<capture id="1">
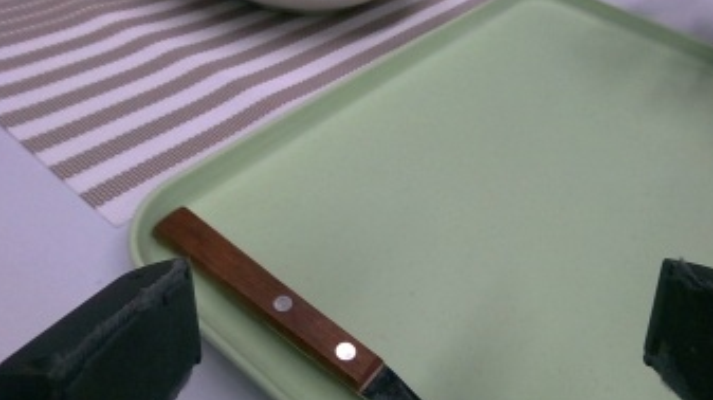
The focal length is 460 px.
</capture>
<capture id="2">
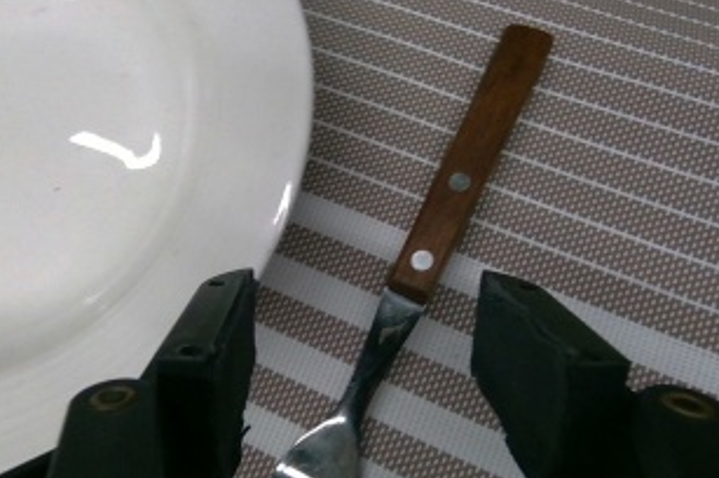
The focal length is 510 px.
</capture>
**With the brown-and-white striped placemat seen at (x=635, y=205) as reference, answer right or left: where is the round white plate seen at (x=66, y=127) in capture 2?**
Left.

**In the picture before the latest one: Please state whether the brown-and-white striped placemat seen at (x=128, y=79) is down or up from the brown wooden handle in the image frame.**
Up.

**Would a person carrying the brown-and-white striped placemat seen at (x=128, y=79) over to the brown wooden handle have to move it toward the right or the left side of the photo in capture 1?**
Right.

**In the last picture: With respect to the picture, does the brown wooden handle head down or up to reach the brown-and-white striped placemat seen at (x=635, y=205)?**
Down.

